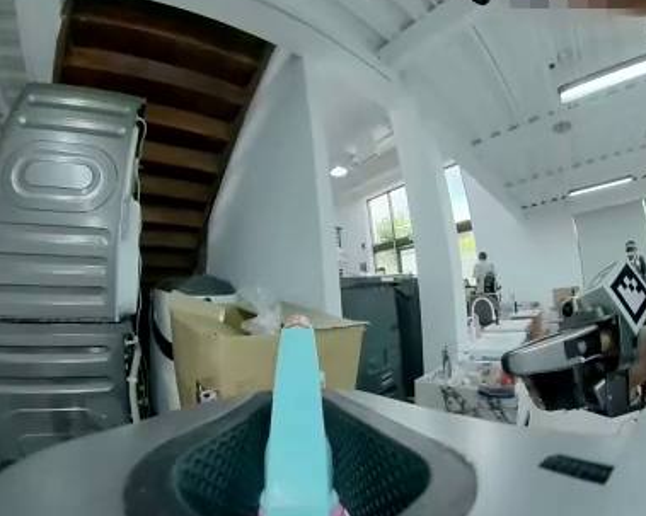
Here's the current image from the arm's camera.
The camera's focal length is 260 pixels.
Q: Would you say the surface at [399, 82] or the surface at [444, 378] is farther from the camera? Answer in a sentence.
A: That would be the surface at [399, 82].
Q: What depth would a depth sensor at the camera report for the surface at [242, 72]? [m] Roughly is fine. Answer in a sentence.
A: It's roughly 1.5 metres from the lens.
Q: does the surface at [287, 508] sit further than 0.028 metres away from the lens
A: Yes
